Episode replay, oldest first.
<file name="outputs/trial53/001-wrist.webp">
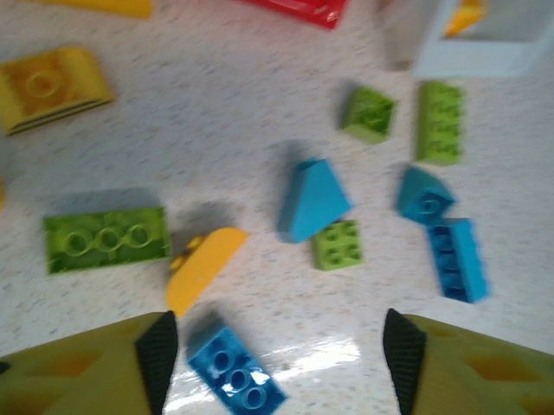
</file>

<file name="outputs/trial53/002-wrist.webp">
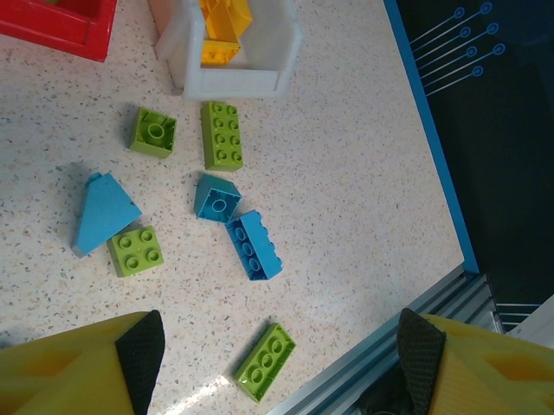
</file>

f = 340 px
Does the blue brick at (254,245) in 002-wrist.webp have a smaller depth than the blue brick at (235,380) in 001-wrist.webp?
no
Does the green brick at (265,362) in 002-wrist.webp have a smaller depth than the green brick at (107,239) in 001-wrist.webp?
no
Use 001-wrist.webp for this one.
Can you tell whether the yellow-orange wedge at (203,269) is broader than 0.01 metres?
yes
